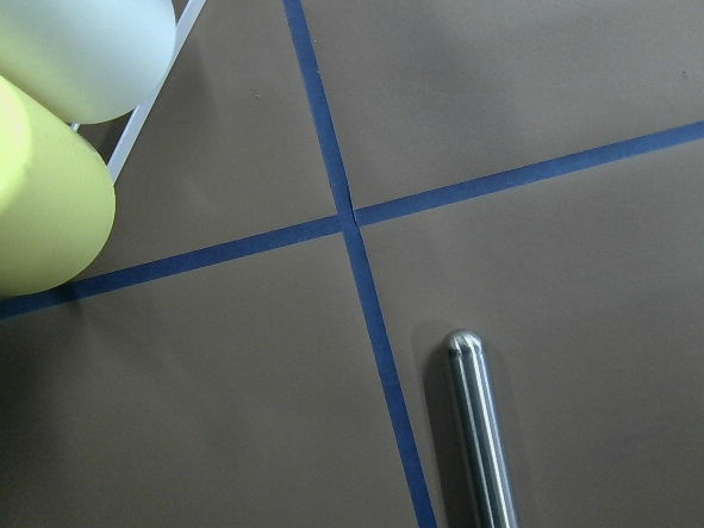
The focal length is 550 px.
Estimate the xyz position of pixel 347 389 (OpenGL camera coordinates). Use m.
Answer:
(-0.003, -0.069, -0.306)

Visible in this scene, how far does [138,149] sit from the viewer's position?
30.6 centimetres

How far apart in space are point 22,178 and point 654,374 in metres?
0.314

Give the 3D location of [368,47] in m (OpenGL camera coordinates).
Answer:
(0.009, 0.120, -0.307)

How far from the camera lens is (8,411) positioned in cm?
30.4

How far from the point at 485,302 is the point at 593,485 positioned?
0.119m

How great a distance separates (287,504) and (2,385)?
168mm

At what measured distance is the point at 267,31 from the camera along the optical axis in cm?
30.7

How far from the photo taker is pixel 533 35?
30.8 cm

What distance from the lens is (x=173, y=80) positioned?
0.306 metres

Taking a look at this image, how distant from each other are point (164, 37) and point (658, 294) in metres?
0.282

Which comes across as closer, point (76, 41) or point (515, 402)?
point (76, 41)

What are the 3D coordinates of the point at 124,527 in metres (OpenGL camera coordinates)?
(-0.124, -0.143, -0.304)

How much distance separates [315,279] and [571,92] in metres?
0.177

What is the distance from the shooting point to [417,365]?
30.6 cm

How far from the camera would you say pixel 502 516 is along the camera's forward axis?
292 millimetres

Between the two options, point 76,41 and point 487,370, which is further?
point 487,370

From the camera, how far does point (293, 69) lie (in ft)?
1.006

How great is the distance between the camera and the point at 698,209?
12.11 inches

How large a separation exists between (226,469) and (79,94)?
0.203 meters
